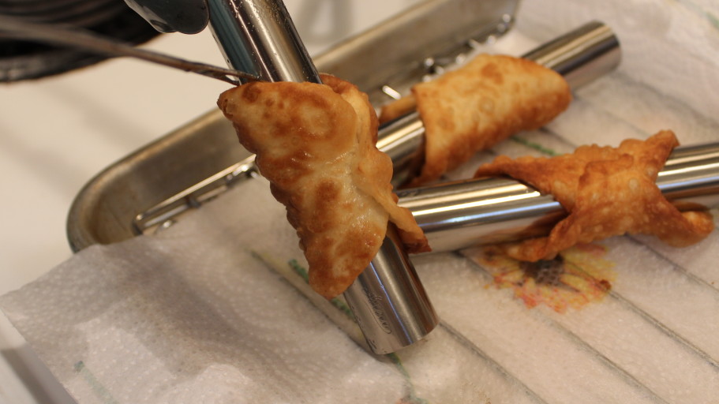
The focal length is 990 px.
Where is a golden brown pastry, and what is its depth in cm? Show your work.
Position in the image: (323, 172)
Edges: (272, 83), (372, 257)
Apparent size = sqrt((372 - 272)^2 + (257 - 83)^2) = 201 px
Actual size ≈ 6.2 cm
Depth = focal length * actual size / apparent size = 990 * 6.2 / 201 = 30.5 cm
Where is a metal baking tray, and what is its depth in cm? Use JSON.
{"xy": [216, 140], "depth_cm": 40.9}
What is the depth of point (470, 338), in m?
0.341
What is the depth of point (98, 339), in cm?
32.9
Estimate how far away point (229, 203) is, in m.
0.389
